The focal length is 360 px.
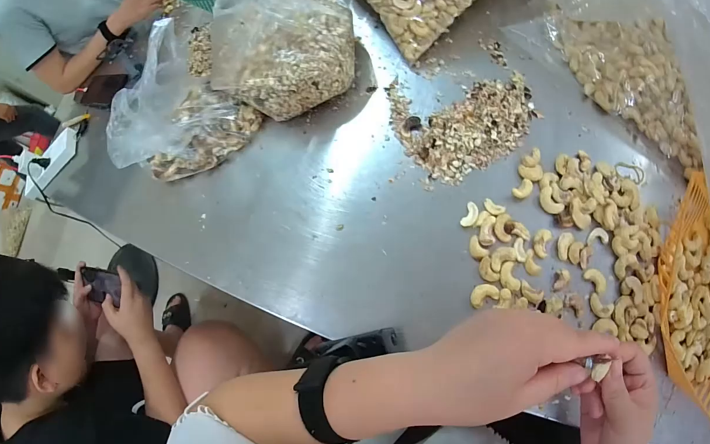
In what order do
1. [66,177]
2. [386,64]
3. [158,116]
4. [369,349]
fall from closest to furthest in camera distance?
[369,349] < [158,116] < [386,64] < [66,177]

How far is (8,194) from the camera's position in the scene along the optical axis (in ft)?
5.621

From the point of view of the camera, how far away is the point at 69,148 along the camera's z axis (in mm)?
550

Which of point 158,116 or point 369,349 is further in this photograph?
point 158,116

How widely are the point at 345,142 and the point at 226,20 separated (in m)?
0.237

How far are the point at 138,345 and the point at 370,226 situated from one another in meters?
0.497

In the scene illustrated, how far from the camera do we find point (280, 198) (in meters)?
0.400

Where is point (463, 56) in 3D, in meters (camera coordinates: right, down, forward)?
(0.140, -0.203, 0.398)

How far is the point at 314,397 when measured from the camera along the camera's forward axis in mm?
218

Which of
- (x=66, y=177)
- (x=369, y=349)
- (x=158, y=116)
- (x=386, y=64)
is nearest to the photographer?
(x=369, y=349)

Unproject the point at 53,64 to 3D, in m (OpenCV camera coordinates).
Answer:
(-0.675, -0.389, 0.554)

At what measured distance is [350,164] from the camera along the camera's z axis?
1.275 ft

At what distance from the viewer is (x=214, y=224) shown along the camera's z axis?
1.367 ft

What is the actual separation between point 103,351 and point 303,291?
0.743 metres

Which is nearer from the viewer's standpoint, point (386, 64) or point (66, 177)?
point (386, 64)

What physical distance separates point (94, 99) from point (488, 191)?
88.9 centimetres

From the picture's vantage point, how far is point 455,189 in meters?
0.354

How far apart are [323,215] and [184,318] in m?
1.037

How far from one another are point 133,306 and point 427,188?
1.751 feet

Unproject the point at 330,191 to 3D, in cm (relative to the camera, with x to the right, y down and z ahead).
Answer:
(-2.6, -3.3, 38.4)

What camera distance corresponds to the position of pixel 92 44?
614 millimetres

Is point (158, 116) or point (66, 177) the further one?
point (66, 177)

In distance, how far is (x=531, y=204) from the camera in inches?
13.07
